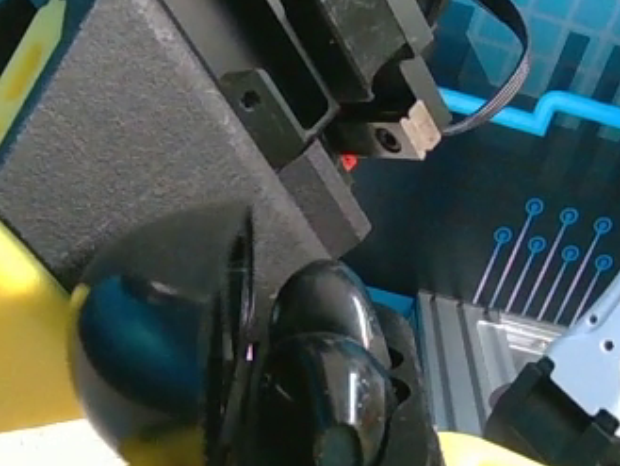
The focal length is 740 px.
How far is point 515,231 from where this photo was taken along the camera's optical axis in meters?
0.731

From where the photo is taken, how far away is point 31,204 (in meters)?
0.086

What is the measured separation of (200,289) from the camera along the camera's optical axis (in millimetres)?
68

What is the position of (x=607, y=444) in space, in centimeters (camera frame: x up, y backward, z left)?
(-11.4, -39.6, -16.2)

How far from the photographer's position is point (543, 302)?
76.6 cm

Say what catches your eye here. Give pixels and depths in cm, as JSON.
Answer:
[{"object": "black case", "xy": [313, 410], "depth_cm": 6.7}]

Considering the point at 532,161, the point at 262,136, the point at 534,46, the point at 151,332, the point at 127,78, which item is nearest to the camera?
the point at 151,332

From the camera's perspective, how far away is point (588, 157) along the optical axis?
690 mm

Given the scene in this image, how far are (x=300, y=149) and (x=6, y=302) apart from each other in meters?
0.050

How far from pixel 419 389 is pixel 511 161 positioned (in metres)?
0.649

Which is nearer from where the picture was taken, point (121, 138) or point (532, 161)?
point (121, 138)

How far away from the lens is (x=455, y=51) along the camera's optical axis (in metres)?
0.655

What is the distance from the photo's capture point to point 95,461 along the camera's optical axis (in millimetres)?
485

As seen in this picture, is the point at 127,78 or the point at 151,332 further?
the point at 127,78

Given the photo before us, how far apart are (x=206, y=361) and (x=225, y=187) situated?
0.040 m

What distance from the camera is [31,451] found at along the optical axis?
0.478m

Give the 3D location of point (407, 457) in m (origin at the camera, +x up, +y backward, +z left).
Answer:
(-0.021, -0.068, -0.009)

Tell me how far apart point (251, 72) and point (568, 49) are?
23.87 inches
